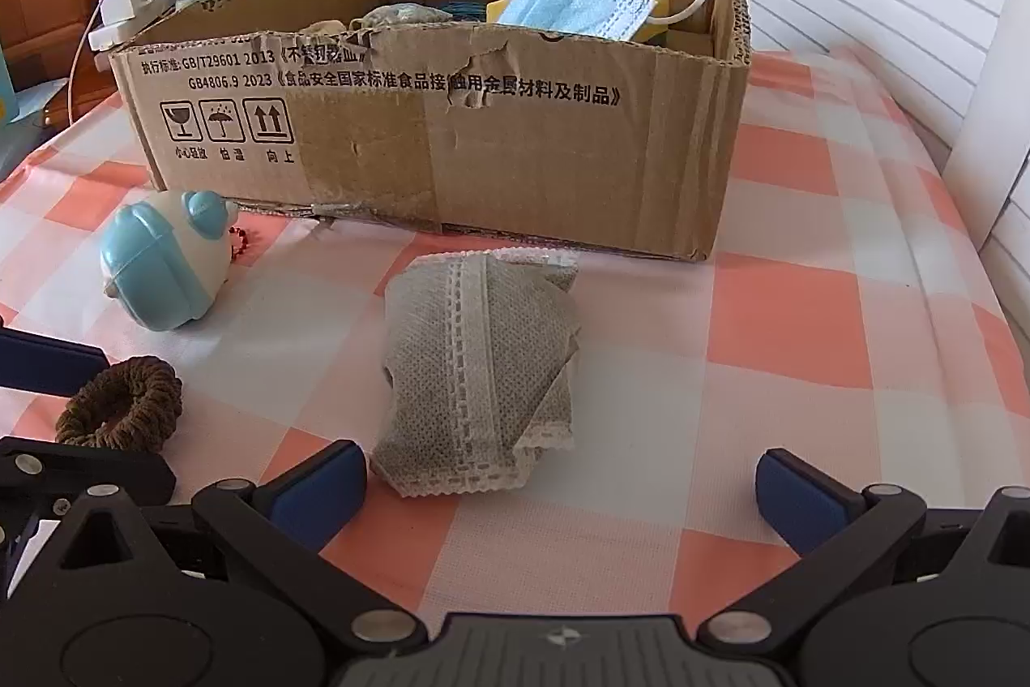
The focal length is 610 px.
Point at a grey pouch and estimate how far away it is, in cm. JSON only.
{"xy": [482, 331], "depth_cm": 15.5}
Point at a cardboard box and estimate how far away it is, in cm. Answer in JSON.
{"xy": [509, 130], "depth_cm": 18.0}
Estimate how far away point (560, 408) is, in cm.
14.5
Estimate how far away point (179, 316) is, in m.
0.168
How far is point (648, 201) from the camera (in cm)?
18.8
